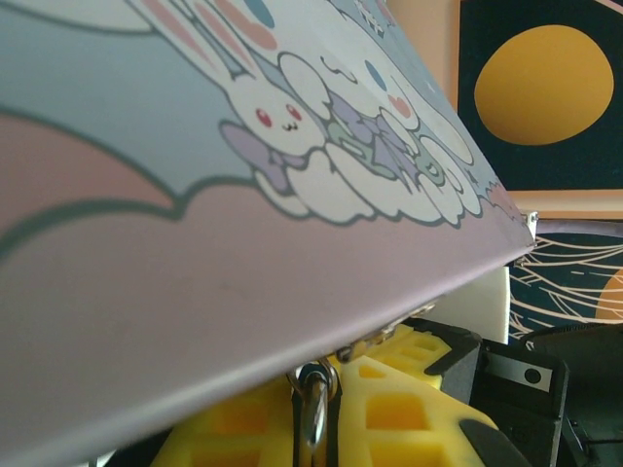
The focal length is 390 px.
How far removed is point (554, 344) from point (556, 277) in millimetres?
427

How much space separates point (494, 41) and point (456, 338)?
60.8 cm

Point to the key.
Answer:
(389, 330)

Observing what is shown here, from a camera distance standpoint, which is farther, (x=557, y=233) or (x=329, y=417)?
(x=557, y=233)

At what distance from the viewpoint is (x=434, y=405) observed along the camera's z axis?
0.07m

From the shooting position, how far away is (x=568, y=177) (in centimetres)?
55.7

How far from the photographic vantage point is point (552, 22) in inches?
22.13

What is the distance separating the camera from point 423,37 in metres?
0.63

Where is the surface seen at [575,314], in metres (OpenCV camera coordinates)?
(0.388, 0.115, 0.556)

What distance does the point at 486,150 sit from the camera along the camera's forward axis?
23.75 inches

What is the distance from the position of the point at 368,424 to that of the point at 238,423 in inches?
0.90

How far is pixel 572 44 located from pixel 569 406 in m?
0.57

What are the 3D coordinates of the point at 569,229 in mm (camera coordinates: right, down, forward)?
(381, -10, 558)

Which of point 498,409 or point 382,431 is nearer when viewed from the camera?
point 382,431

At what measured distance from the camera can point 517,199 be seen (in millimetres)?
587

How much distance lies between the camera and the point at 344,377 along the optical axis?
0.08 metres

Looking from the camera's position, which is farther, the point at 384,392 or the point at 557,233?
the point at 557,233

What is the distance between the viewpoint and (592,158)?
545mm
